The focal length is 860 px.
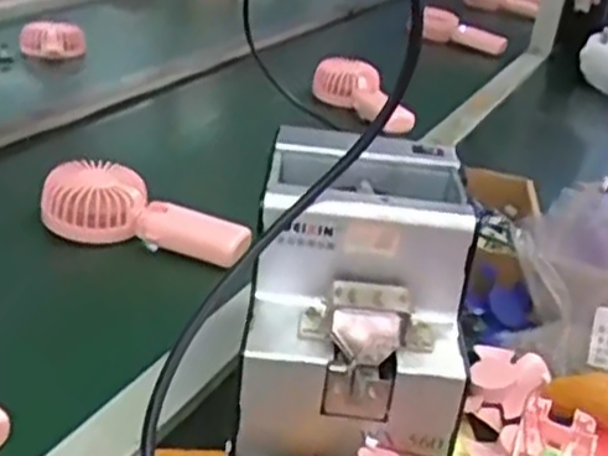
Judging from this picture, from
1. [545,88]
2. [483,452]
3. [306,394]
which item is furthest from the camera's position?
[545,88]

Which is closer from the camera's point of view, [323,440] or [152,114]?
[323,440]

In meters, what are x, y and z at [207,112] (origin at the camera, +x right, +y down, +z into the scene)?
(-0.193, -0.232, 1.734)

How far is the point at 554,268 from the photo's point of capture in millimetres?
594

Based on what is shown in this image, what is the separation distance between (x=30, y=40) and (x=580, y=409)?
2.949 feet

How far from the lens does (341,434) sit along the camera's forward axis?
0.484 m

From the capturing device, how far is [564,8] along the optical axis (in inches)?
57.40

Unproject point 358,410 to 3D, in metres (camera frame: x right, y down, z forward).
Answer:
(0.030, 0.101, 0.476)

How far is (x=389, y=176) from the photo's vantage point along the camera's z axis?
559 millimetres

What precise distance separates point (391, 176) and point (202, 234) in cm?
20.7

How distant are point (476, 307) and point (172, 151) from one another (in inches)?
52.75

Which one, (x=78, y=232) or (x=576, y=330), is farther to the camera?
(x=78, y=232)

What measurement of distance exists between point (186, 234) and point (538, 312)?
0.936ft

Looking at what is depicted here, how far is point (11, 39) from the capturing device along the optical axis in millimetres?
1132

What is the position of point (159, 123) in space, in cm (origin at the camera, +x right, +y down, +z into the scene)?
(-30.2, -21.8, 180.8)

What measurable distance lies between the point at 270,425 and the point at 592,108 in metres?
0.878

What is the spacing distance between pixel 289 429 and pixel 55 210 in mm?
329

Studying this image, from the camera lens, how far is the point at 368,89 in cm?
104.9

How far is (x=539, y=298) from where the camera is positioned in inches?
24.31

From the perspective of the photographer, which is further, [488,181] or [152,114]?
[152,114]

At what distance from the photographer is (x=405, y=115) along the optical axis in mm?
1024

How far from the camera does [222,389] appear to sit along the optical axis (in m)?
0.516

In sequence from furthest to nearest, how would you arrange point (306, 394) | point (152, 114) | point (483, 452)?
point (152, 114), point (483, 452), point (306, 394)
